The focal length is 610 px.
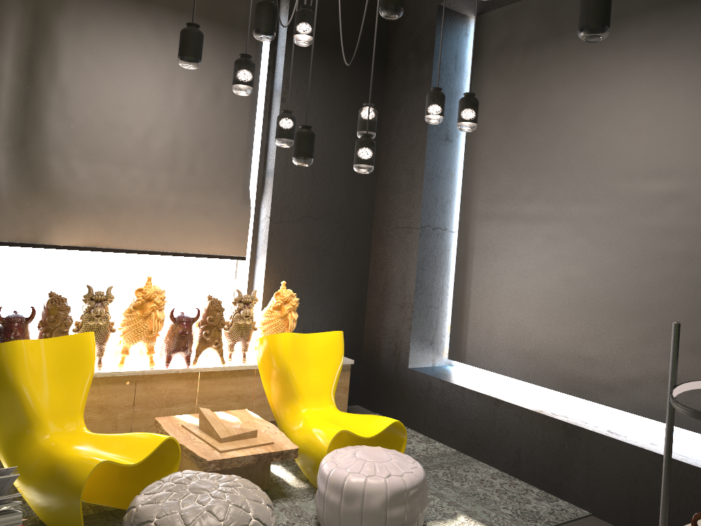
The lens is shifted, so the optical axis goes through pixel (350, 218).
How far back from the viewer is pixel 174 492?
2.70m

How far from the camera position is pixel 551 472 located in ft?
13.0

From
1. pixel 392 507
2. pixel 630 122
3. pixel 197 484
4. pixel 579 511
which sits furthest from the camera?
pixel 630 122

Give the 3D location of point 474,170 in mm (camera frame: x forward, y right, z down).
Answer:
(5392, 1100, -429)

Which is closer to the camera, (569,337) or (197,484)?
(197,484)

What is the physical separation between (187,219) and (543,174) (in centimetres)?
290

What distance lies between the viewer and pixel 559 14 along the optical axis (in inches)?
188

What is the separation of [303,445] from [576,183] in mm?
2694

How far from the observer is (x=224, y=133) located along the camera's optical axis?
5.20 metres

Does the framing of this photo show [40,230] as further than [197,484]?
Yes

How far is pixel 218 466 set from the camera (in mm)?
3282

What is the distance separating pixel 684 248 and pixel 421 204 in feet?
6.91

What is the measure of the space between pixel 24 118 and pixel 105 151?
0.59 m

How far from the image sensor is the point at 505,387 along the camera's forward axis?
4.79m

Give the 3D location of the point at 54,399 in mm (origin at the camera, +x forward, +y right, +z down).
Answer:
(3251, -1590, 969)

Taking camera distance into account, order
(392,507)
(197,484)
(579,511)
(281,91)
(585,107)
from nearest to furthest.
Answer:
1. (197,484)
2. (392,507)
3. (579,511)
4. (585,107)
5. (281,91)

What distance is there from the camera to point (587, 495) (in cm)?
375

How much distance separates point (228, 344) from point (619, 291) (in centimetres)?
287

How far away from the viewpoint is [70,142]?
177 inches

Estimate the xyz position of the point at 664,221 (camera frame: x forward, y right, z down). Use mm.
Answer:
(3946, 2046, 16)

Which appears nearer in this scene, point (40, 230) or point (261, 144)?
point (40, 230)

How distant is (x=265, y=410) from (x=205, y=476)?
1.95 m

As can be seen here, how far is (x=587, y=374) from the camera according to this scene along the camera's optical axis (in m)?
4.30
